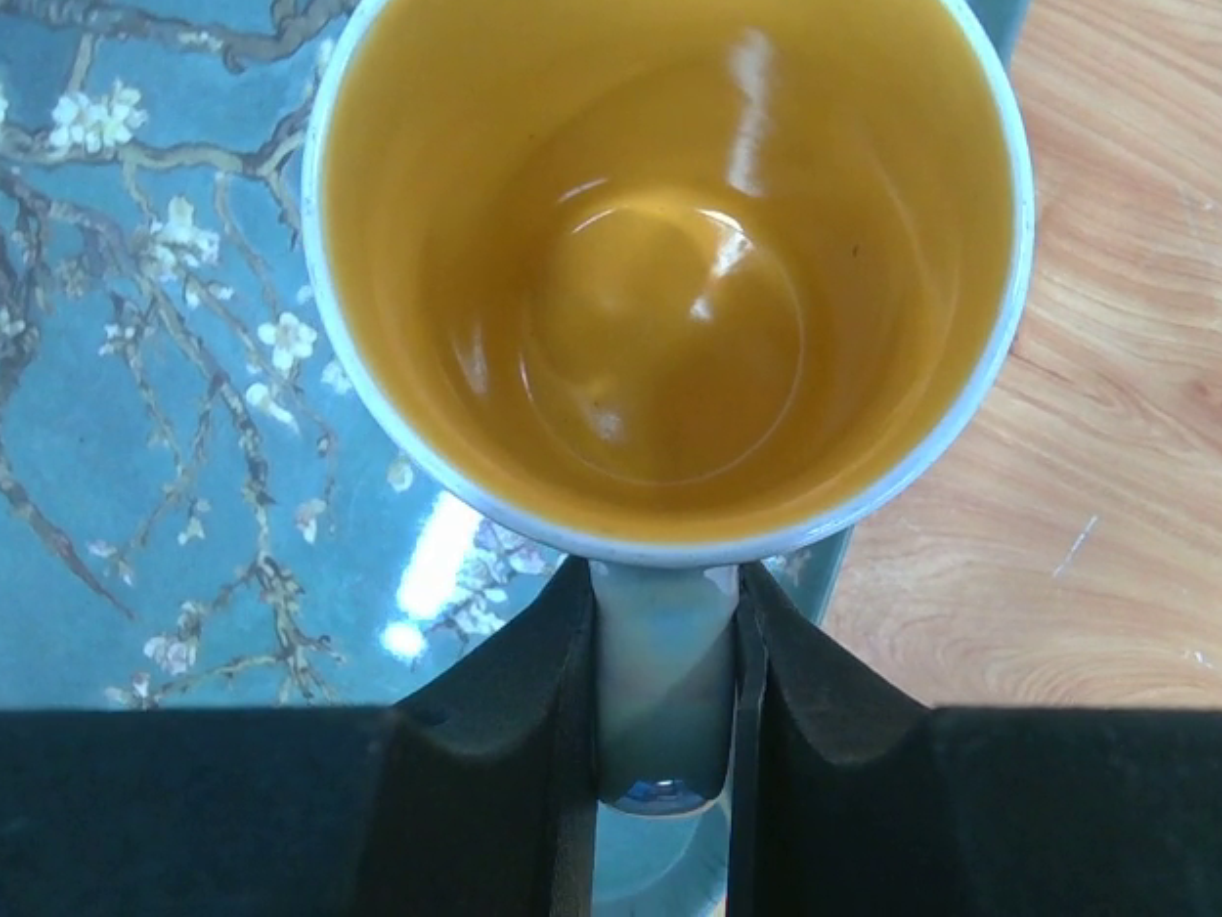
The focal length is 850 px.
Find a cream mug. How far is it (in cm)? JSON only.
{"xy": [669, 192], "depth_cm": 14.8}
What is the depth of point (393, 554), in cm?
24.4
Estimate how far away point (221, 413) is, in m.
0.238
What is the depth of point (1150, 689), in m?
0.260
